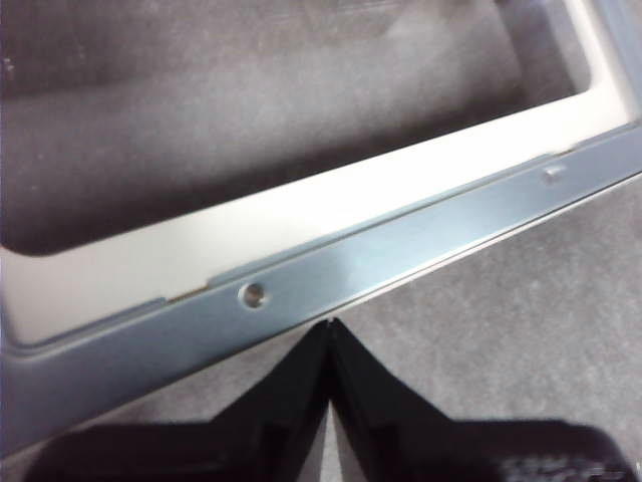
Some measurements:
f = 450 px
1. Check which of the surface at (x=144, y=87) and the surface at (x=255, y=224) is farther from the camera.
The surface at (x=144, y=87)
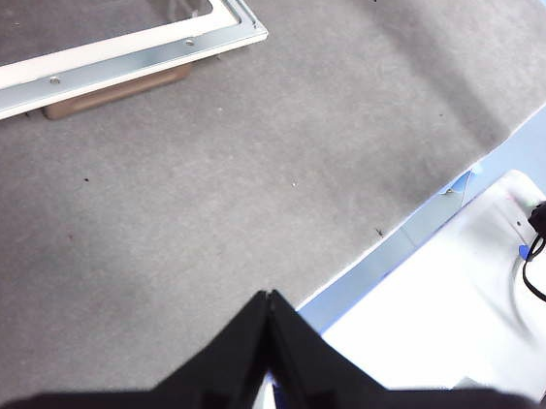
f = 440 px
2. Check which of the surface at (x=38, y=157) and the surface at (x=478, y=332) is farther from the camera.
The surface at (x=478, y=332)
